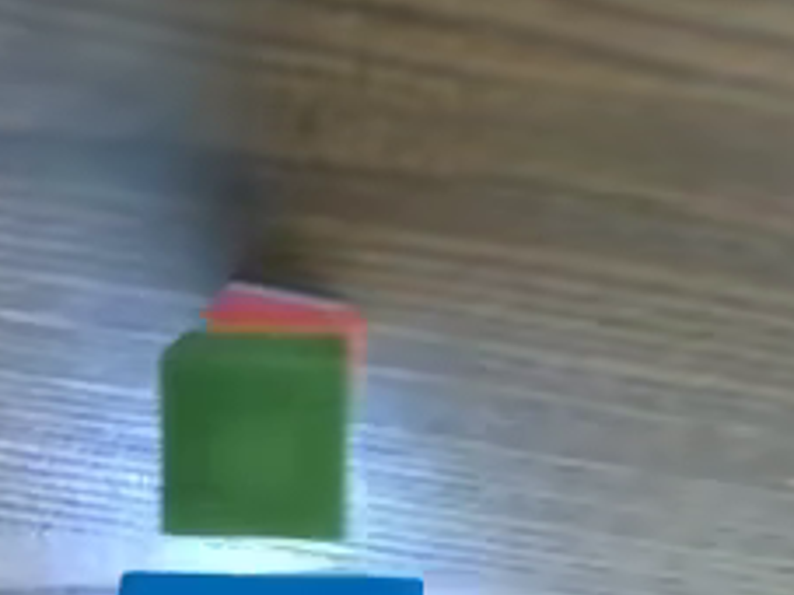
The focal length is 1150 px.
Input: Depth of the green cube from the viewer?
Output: 182 mm
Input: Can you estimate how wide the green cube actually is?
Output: 30 mm
